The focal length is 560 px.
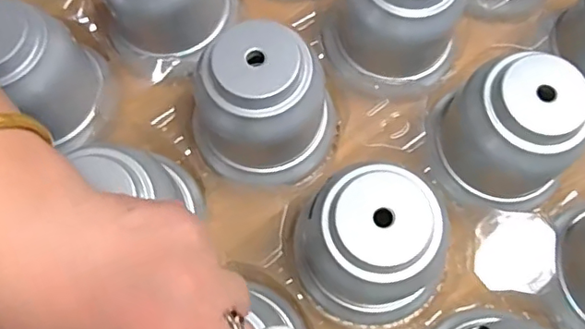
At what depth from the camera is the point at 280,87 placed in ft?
0.955

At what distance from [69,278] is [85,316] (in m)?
0.013

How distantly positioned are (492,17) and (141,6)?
0.243 meters

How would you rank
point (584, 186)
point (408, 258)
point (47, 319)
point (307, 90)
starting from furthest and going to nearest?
point (584, 186), point (307, 90), point (408, 258), point (47, 319)

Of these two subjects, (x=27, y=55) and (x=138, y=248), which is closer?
(x=138, y=248)

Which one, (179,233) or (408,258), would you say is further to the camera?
(408,258)

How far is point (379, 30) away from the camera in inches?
13.31

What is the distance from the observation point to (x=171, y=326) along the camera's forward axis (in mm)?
174

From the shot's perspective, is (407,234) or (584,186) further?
(584,186)

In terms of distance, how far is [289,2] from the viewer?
0.412 metres

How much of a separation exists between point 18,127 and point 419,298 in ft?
0.754

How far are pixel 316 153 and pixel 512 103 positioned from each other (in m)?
0.121

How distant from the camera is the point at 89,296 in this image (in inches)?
6.78

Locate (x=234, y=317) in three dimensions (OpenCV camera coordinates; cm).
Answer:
(-2.0, 5.3, 19.6)

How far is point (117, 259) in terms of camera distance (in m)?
0.178

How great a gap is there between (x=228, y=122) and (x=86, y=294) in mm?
150

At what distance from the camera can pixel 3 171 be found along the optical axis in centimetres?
18.3

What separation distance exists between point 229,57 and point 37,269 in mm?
159

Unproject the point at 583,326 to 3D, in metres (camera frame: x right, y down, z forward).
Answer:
(0.167, 0.093, 0.317)

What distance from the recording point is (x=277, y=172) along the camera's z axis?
350 mm

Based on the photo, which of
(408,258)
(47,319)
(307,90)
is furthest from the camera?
(307,90)

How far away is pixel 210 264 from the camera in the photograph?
0.190 meters

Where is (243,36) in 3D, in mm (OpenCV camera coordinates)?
(-26, -68, 301)
